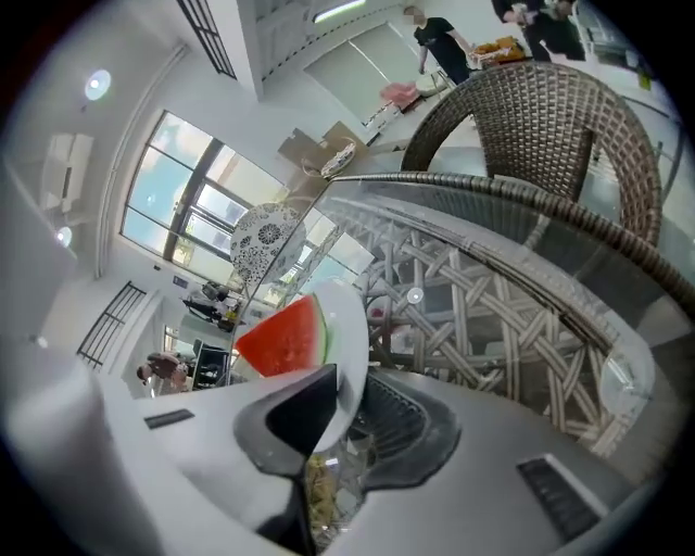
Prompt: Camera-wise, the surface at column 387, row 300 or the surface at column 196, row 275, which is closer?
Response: the surface at column 387, row 300

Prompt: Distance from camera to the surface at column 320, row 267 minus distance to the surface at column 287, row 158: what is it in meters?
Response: -2.46 metres

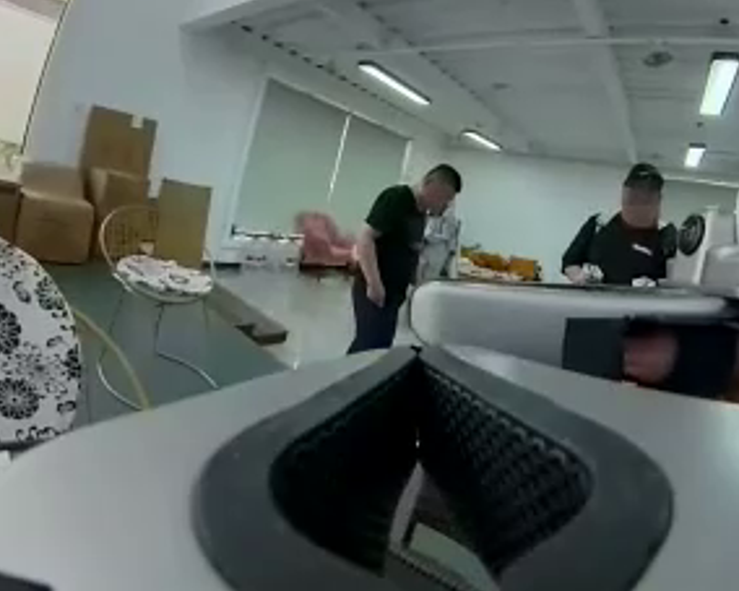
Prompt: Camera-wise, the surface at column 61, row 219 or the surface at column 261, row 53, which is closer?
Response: the surface at column 61, row 219

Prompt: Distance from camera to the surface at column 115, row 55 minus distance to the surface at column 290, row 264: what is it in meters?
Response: -2.06 metres

